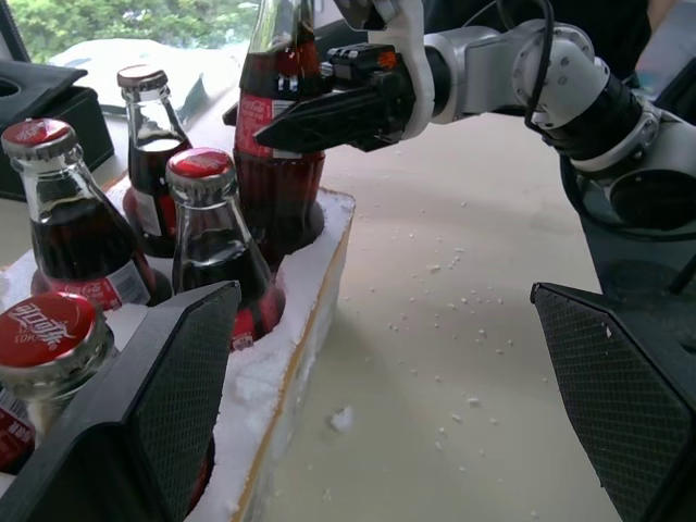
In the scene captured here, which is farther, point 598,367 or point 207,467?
point 207,467

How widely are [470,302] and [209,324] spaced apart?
30.5cm

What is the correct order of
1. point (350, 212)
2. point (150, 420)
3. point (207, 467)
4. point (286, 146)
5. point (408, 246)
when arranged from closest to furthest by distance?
point (150, 420), point (207, 467), point (286, 146), point (350, 212), point (408, 246)

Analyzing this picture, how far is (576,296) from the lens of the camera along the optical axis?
88 mm

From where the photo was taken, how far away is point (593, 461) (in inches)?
3.04

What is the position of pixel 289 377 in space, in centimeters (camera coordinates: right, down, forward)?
(-2.8, 5.5, 20.3)

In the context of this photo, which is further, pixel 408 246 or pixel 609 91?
pixel 408 246

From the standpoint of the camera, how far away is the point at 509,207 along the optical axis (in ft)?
1.55

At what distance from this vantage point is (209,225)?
0.18m

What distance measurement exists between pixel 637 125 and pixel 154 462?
34.4 cm

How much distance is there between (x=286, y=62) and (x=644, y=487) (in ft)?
0.68

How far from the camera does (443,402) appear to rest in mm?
290

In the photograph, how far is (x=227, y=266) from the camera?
188 millimetres

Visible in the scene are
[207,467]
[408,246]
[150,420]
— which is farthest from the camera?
[408,246]

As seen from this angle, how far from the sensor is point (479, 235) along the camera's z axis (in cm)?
42.9

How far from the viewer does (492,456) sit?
26.7cm

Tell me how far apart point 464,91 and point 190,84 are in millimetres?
418

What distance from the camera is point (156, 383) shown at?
6.2 centimetres

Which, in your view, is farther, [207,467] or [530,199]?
[530,199]

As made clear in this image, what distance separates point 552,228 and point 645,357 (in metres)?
0.43

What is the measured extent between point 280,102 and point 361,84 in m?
0.05

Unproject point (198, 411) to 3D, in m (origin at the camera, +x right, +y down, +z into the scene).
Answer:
(-0.027, 0.027, 0.077)

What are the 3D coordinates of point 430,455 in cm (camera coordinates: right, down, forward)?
(5.1, 11.9, 26.3)
